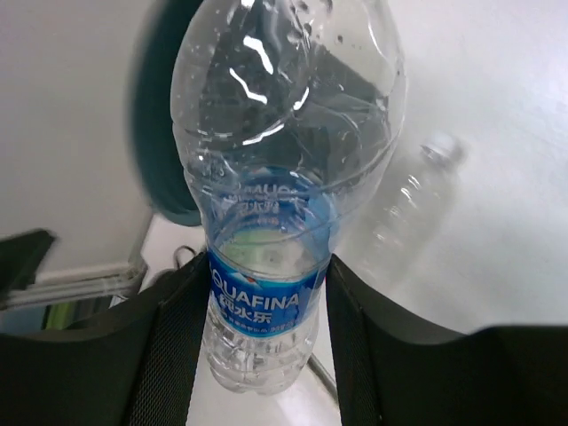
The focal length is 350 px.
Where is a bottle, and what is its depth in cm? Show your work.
Position in the image: (397, 224)
Endpoints: (377, 189), (437, 227)
Size in the image = sqrt((437 - 377)**2 + (227 - 189)**2) = 71 px
Actual size ~ 9.0 cm
Depth = focal length * actual size / size in the image = 350 * 9.0 / 71 = 44.4 cm
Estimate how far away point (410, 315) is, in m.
0.083
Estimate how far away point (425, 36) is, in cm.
41.9
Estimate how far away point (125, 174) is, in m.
0.738
